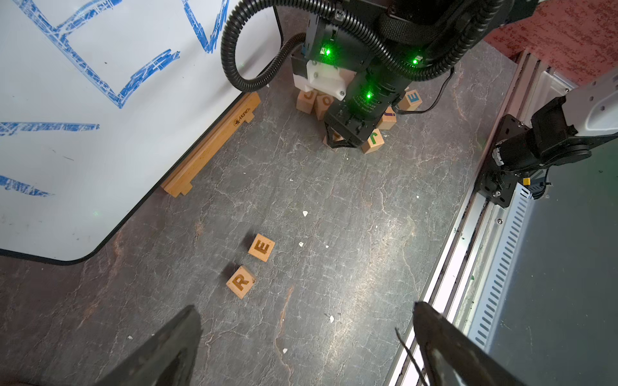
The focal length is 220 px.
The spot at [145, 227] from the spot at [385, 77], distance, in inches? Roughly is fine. 15 inches.
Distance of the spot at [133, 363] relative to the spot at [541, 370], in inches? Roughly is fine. 23 inches.
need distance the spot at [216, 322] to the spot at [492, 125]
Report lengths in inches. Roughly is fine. 25 inches.
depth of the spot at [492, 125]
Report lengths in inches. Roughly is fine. 19 inches.
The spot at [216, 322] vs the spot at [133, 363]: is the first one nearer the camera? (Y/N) N.
